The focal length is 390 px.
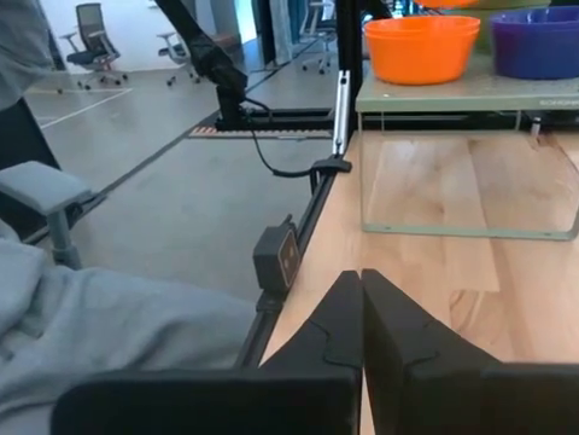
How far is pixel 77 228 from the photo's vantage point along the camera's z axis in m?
2.354

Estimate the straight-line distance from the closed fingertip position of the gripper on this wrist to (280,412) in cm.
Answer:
7.5

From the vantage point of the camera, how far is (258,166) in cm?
277.2

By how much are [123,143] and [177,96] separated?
1479 mm

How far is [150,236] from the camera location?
2172 millimetres

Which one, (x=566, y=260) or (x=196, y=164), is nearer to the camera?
(x=566, y=260)

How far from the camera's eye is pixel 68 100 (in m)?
5.237

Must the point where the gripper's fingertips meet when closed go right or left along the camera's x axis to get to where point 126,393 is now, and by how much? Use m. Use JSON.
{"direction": "left", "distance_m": 0.034}

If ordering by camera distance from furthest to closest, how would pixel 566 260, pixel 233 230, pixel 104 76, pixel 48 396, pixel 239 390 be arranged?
1. pixel 104 76
2. pixel 233 230
3. pixel 48 396
4. pixel 566 260
5. pixel 239 390

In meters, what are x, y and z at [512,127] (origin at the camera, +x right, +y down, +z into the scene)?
(0.390, -0.158, 0.654)

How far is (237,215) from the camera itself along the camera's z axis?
2.233 m

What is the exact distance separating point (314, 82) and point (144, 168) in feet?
7.537

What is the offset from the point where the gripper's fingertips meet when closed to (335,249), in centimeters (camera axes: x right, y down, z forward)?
(3.2, 1.6, 32.5)

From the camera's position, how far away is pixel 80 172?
308.1 cm

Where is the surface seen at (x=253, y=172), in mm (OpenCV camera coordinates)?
(-235, -307, 2702)

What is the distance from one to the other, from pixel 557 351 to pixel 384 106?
10.09 inches

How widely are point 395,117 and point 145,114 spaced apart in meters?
4.035

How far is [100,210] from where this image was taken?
8.231 feet

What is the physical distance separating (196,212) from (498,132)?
74.86 inches

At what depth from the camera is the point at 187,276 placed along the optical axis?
5.978 ft

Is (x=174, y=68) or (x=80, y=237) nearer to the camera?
(x=80, y=237)

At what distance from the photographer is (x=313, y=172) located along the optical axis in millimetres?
613

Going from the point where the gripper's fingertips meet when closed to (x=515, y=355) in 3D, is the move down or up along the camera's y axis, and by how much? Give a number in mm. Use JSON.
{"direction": "down", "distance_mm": 88}

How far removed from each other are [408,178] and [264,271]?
289 mm

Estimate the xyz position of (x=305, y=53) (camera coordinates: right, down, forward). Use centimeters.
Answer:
(25.0, -240.1, 576.6)

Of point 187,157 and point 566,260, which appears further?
point 187,157

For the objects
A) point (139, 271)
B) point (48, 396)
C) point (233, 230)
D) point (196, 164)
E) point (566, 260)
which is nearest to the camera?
point (566, 260)
